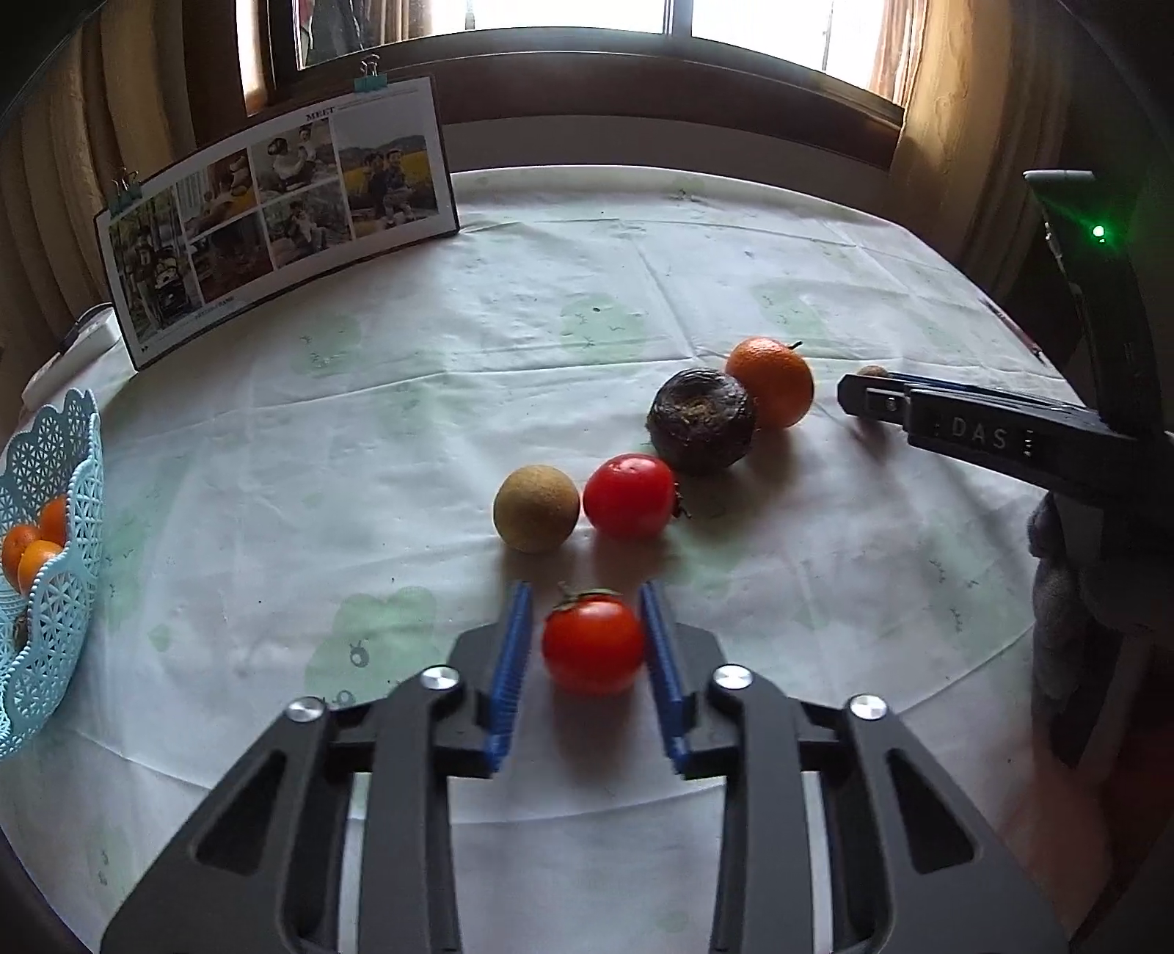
Operator: I want to know how far the wrinkled dark-brown round fruit at pixel (703, 415) is from the camera. Tell me briefly.
Robot: The wrinkled dark-brown round fruit at pixel (703, 415) lies at roughly 6.0 inches from the camera.
Operator: I'm curious how wide the wrinkled dark-brown round fruit at pixel (703, 415) is. Tell me briefly.
Robot: Edge to edge, the wrinkled dark-brown round fruit at pixel (703, 415) spans 1.5 inches.
